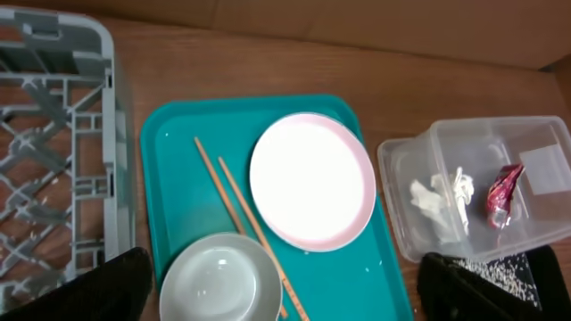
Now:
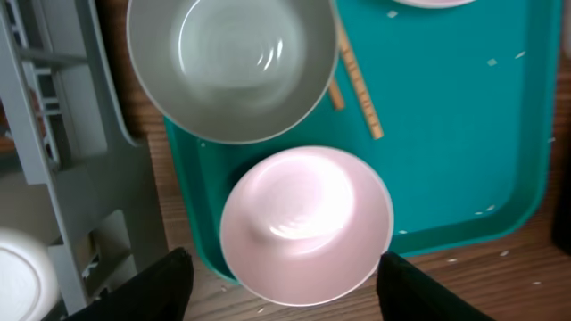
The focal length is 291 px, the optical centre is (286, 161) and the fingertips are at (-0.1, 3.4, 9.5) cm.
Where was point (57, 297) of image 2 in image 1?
out of view
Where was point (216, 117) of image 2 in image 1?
out of view
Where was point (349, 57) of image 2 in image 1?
[286, 282]
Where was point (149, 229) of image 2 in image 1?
out of view
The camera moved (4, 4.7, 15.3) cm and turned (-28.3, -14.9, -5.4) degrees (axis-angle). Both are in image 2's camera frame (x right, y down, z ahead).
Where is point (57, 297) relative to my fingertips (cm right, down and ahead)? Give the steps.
Same point in image 1: out of view, so can't triangulate
Depth by eye ≈ 14.0 cm
Right of the camera ≈ -11.2 cm
Down from the camera ≈ 6.6 cm
From the fingertips = (right, down, depth) − fingertips = (-11.2, 6.6, 14.0) − (-0.1, 3.4, 9.5) = (-11.1, 3.2, 4.5) cm
Is that point where the fingertips would close? no
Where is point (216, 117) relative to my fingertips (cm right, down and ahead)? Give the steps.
Same point in image 1: out of view, so can't triangulate
Depth by eye ≈ 20.5 cm
Right of the camera = (x − centre x) × depth ÷ focal length = (216 − 286) × 20.5 ÷ 291 = -4.9 cm
Down from the camera = (y − centre y) × depth ÷ focal length = (117 − 161) × 20.5 ÷ 291 = -3.1 cm
From the fingertips = (right, down, depth) − fingertips = (-4.9, -3.1, 20.5) − (-0.1, 3.4, 9.5) = (-4.8, -6.5, 11.0) cm
Is that point where the fingertips would close? no
